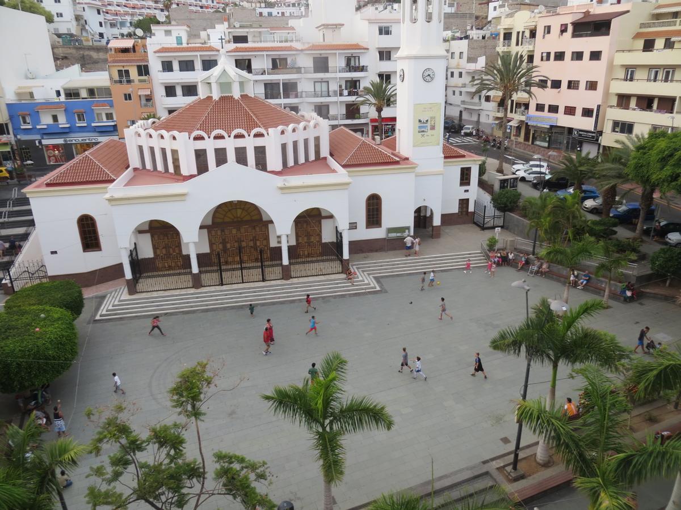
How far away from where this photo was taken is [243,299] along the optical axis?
28.2 m

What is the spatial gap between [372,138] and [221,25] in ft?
93.6

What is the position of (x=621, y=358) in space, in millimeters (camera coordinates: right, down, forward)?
(8117, 3012, 14492)

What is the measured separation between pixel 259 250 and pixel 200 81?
473 inches

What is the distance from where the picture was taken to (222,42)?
38375mm

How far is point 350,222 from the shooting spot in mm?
32688

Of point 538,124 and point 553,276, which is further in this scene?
point 538,124

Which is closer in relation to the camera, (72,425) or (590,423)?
(590,423)

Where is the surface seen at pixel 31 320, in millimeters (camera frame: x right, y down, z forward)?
(-12623, 2678, 20469)

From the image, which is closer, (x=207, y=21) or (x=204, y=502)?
(x=204, y=502)

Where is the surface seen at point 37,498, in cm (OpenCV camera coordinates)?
(-596, 480, 985)

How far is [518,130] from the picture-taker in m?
62.2

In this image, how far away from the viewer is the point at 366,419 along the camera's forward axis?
12297mm

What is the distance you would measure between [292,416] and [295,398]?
2.01ft

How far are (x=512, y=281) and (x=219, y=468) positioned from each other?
21.8 meters

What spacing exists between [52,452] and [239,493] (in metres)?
4.16

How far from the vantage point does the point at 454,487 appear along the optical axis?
52.1ft

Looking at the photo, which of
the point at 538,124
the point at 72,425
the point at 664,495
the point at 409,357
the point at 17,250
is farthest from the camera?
the point at 538,124

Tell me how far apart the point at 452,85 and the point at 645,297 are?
56587 millimetres

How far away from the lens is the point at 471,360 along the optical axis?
22.3 m

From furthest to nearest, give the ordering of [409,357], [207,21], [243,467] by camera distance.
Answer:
[207,21] → [409,357] → [243,467]

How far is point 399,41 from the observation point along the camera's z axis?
55406 mm

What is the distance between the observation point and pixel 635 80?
4628 centimetres
